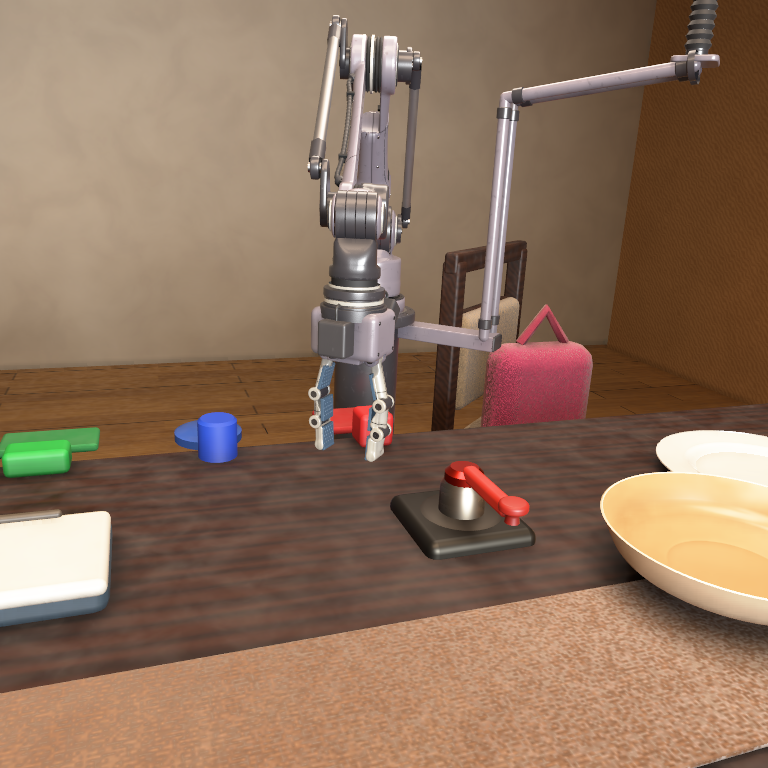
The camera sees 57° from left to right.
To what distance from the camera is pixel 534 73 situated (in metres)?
4.319

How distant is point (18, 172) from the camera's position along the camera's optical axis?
140.46 inches

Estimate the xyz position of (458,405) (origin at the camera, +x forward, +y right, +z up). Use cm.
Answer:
(170.9, 18.2, -5.2)

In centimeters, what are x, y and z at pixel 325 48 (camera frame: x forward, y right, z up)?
(387.8, -32.4, 185.8)

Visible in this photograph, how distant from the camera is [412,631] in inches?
23.41

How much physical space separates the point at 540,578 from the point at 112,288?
3.659 m

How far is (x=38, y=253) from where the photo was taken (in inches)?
145.90

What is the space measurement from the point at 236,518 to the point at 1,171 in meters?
3.497

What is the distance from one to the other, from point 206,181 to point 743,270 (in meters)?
2.991

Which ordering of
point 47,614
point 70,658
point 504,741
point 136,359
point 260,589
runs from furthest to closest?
point 136,359
point 260,589
point 47,614
point 70,658
point 504,741

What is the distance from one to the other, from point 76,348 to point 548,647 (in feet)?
12.559

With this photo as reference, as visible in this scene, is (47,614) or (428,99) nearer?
(47,614)

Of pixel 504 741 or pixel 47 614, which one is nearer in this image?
pixel 504 741

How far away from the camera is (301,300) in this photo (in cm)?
425.2

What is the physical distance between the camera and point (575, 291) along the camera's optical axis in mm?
4879

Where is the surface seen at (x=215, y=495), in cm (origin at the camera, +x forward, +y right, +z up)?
(83.7, -20.1, -13.3)

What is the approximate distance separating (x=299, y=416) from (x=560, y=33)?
2908 millimetres

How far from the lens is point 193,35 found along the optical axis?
364.7cm

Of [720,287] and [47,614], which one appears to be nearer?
[47,614]

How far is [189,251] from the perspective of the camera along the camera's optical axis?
12.974 ft

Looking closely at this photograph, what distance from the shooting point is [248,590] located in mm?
654

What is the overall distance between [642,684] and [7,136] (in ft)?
12.830

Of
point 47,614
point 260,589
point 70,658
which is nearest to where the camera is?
point 70,658
